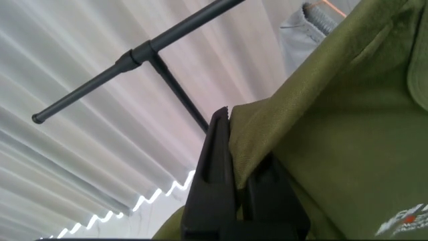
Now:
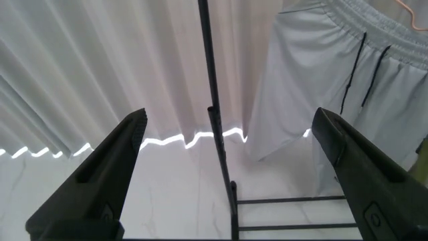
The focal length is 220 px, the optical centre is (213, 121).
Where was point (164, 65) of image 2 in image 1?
[180, 111]
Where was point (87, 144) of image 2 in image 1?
[142, 197]
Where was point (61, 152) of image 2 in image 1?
[121, 213]
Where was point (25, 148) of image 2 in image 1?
[95, 216]
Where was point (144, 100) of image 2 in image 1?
[174, 146]
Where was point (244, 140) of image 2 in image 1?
hidden
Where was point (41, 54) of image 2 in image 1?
[79, 139]
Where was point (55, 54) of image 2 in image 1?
[89, 135]
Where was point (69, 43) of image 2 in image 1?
[96, 122]
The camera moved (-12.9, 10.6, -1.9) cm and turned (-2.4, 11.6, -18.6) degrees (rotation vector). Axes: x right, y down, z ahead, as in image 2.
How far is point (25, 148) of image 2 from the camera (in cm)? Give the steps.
In image 1: (95, 216)
Lens distortion: small
With the camera's turn undone = (95, 216) rotated by (2.4, -11.6, 18.6) degrees = (5, 163)
Shift in x = 5 - 25 = -20 px
Pixels from centre = 5 - 213 = -208 px
Depth = (focal length * move right - pixels from centre * move ahead) / shift = (220 * (-12.9) - (-208) * (-1.9)) / (-20) = (-2838 - 395.2) / (-20) = -3233.2 / (-20) = 161.7 cm
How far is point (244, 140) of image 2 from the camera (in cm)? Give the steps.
In image 1: hidden, so can't triangulate
Depth ≈ 152.1 cm
